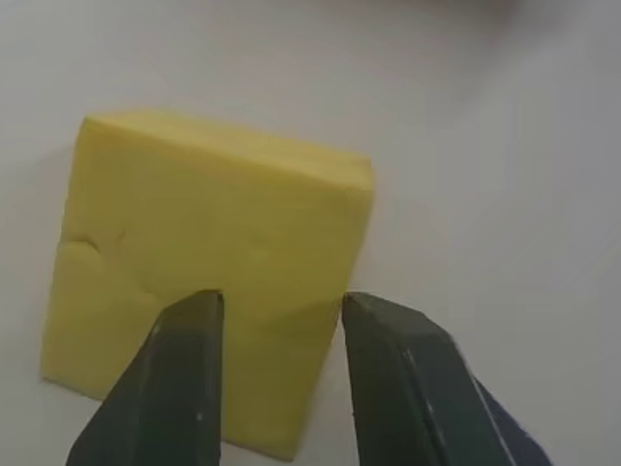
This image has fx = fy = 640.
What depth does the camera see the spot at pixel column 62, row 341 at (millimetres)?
106

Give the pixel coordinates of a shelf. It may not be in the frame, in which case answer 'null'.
null

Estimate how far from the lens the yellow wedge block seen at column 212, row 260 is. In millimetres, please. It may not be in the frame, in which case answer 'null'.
99

